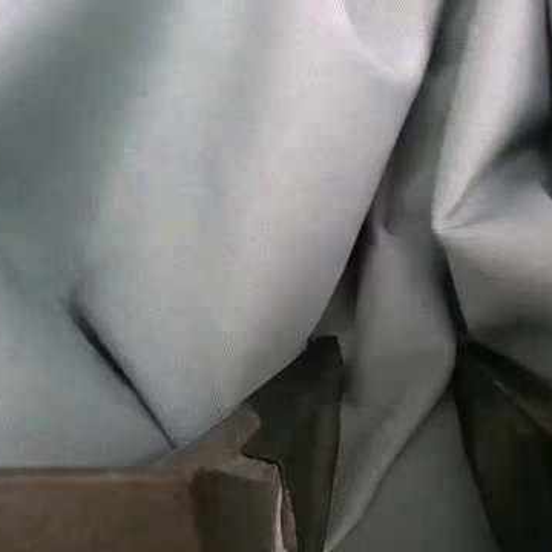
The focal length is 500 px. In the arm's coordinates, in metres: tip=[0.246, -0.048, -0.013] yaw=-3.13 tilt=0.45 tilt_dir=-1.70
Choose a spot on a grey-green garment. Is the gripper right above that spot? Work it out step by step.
Grey-green garment: pixel (394, 292)
Where the gripper would land: (395, 366)
Offset right in the picture ≈ -0.002 m
Offset up in the picture ≈ 0.016 m
Picture right, in the arm's axes = (cos(yaw), sin(yaw)) = (cos(-3.13), sin(-3.13)) = (-1.000, -0.012)
Picture up, in the arm's axes = (-sin(yaw), cos(yaw)) = (0.012, -1.000)
Move = offset right · picture right + offset up · picture up = -0.002 · (-1.000, -0.012) + 0.016 · (0.012, -1.000) = (0.002, -0.016) m
Target = tip + move = (0.246, -0.048) + (0.002, -0.016) = (0.248, -0.064) m
Length of the move = √(0.002² + (-0.016)²) = 0.016 m
Lined up (within 0.02 m)? 0.016 < 0.02, so yes
